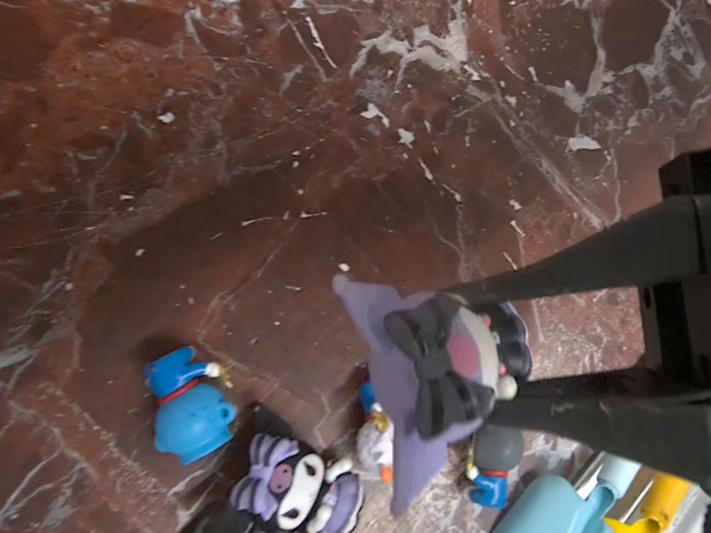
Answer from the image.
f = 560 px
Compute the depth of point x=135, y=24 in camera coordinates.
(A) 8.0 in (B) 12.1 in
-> (B)
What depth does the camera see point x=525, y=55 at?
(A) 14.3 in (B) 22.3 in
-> (A)
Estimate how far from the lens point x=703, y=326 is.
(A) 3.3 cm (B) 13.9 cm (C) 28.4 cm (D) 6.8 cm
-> (B)
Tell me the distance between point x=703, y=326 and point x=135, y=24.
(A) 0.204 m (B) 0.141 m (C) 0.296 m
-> (C)
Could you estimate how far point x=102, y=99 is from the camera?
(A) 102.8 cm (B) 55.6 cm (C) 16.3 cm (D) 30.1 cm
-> (D)
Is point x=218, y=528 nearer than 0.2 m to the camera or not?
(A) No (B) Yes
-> (B)
